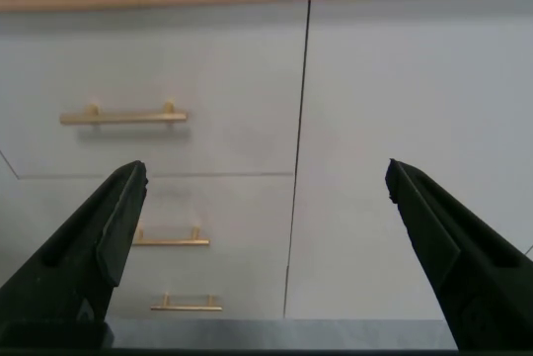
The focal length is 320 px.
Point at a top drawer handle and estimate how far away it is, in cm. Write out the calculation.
Pixel: (93, 118)
Edges: (62, 114), (183, 112)
Apparent size = sqrt((183 - 62)**2 + (114 - 112)**2) = 121 px
Real size ~ 14.5 cm
Depth = focal length * real size / apparent size = 320 * 14.5 / 121 = 38.3 cm
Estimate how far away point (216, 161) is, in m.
0.420
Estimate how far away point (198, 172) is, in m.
0.435
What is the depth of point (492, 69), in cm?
31.9
